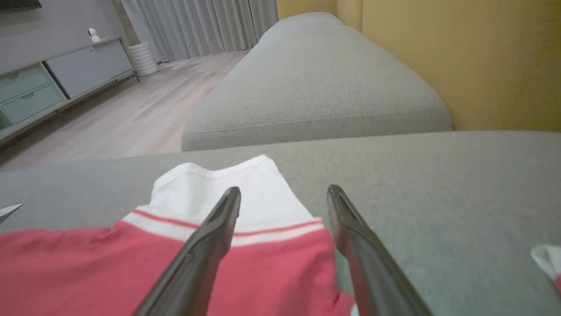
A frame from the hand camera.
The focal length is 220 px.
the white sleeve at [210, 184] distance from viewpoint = 0.21 meters
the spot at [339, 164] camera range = 0.22 meters
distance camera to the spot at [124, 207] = 0.21 meters
